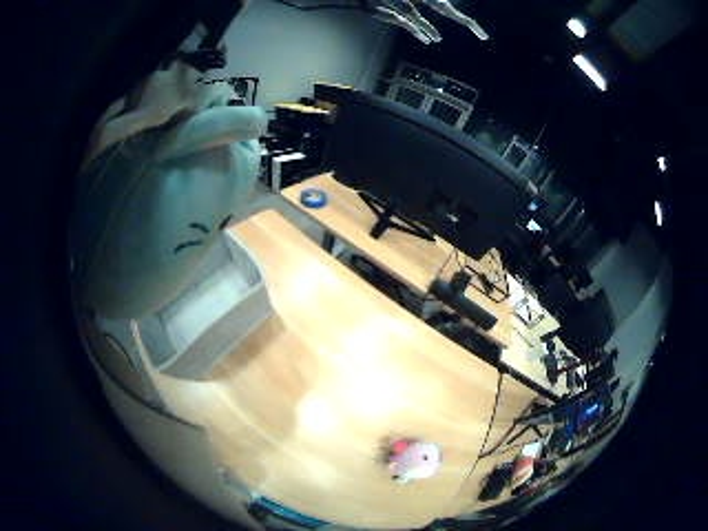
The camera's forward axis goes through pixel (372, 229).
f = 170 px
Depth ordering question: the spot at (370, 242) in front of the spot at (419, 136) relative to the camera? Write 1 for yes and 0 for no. 0
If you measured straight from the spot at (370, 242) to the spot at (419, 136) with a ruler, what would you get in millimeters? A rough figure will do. 425 mm
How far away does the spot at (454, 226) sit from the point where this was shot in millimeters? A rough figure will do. 586 mm
